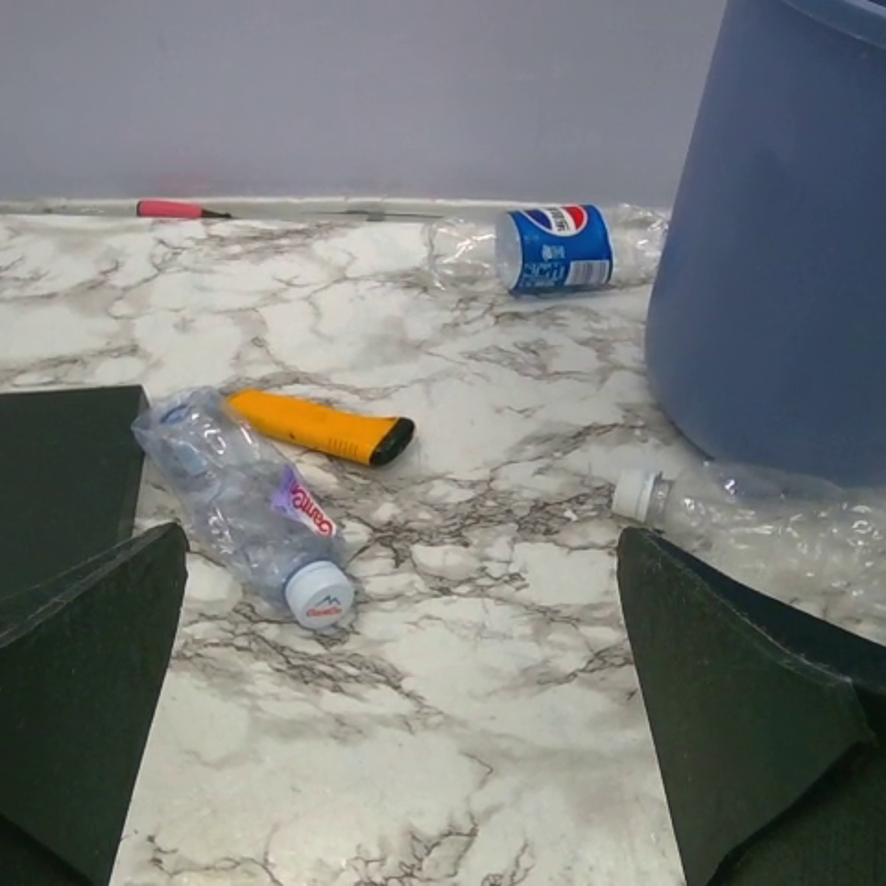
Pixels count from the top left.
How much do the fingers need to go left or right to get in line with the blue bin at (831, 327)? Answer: Right 19.2 cm.
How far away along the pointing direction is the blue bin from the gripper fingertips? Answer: 17.8 cm.
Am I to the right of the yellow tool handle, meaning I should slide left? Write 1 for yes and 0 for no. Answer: 1
